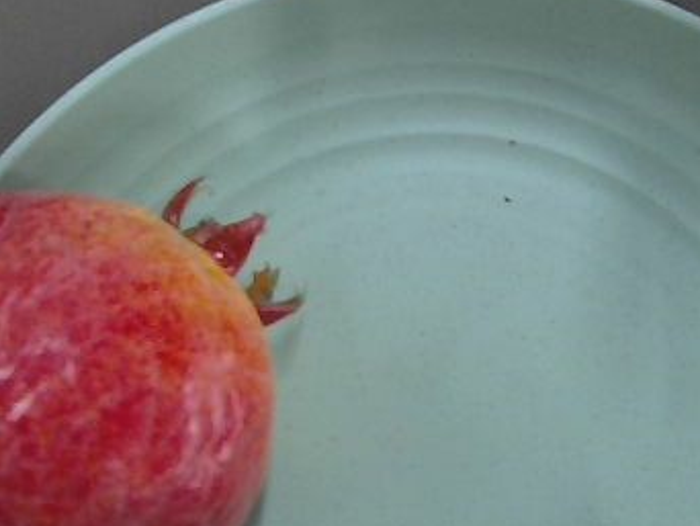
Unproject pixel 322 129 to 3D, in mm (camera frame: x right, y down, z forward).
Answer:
(-6, -31, 216)

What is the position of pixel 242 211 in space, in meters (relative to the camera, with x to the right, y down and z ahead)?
(-0.025, -0.012, 0.217)

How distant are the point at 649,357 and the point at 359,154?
8.0 cm

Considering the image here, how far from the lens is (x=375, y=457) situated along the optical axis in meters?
0.213

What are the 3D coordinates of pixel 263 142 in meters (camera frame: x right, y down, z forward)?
(-0.020, -0.028, 0.216)

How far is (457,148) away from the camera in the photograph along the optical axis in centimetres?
21.6

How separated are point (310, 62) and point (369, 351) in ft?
0.218

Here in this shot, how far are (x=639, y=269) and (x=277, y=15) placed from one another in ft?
0.326

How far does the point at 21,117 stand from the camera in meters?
0.237

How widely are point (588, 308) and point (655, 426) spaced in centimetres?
3.0

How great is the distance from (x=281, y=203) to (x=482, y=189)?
46mm

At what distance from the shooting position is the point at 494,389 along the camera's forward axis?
213 millimetres

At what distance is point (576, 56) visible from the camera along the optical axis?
0.209m

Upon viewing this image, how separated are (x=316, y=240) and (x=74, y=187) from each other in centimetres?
5.4

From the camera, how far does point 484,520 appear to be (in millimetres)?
211

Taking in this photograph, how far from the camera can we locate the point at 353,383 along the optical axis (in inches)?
8.44

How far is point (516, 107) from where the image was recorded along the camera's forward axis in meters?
0.214

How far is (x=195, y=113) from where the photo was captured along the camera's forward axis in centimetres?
21.0
